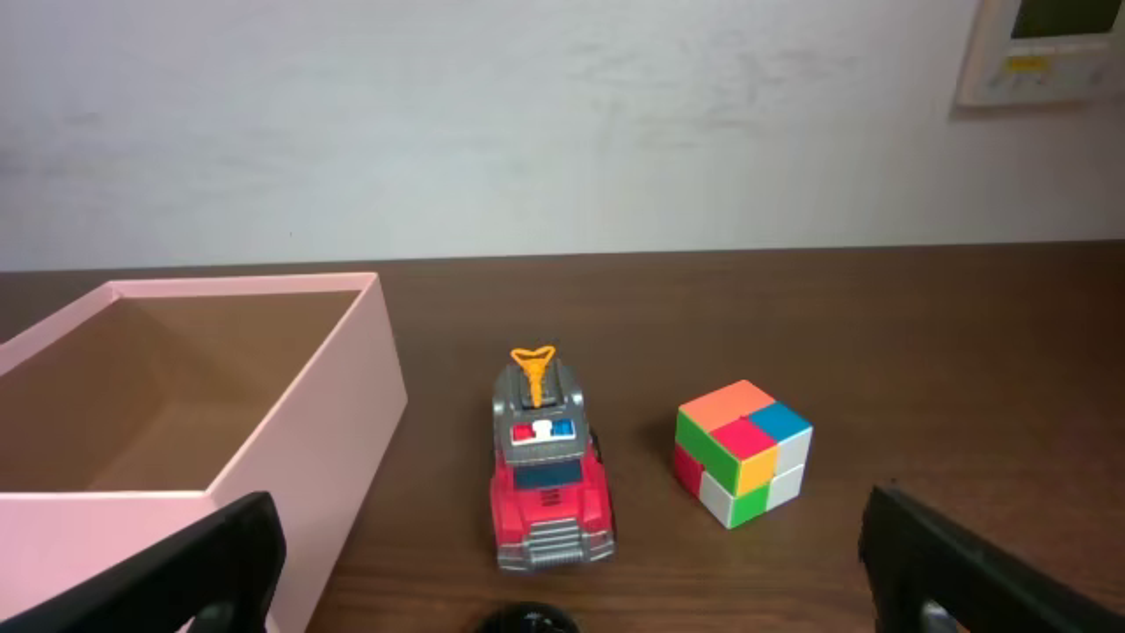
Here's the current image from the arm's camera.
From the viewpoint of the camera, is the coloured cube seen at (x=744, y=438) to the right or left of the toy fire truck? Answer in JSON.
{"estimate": "right"}
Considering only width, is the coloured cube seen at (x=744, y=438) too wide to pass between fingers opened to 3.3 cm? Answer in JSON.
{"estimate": true}
